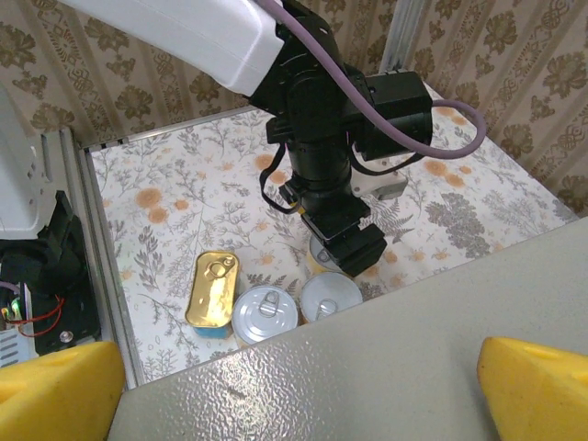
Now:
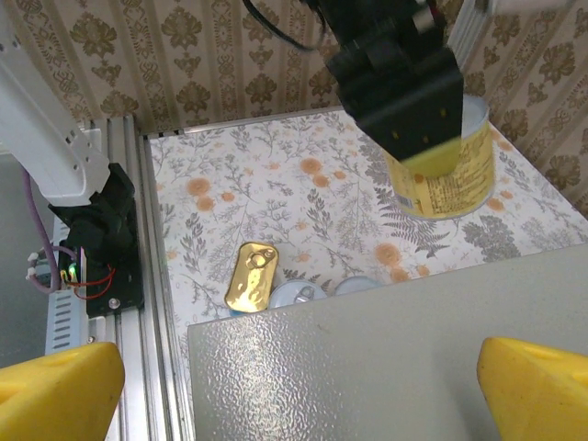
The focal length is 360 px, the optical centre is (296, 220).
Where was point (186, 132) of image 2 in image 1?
[131, 140]
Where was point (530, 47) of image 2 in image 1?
[473, 18]
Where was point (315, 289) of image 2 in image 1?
[280, 294]
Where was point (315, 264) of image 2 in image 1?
[279, 264]
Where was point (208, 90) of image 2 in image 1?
[149, 93]
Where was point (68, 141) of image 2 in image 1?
moved
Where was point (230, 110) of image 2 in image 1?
[176, 112]
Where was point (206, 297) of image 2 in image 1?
[167, 315]
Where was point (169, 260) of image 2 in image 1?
[124, 281]
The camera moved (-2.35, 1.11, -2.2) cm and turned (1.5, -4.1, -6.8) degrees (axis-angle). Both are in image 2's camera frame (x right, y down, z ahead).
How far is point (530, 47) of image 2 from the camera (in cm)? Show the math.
Same point in image 1: (473, 18)
Lens distortion: small
Corrected for the turn = (473, 18) rotated by (-1.5, 4.1, 6.8) degrees = (527, 47)
Parallax in x = 527 - 530 = -3 px, too small to triangulate
Estimated depth: about 67.9 cm
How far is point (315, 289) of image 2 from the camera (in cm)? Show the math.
Same point in image 1: (280, 294)
Lens distortion: small
Corrected for the turn = (280, 294) rotated by (-1.5, 4.1, 6.8) degrees = (296, 303)
Parallax in x = 296 - 315 = -19 px
Pixels from centre = 296 - 296 = 0 px
Depth = (focal length * move right - pixels from centre * move ahead) / parallax = (360 * (-2.35) - 0 * (-2.2)) / (-19) = (-846 - 0) / (-19) = -846 / (-19) = 44.5 cm
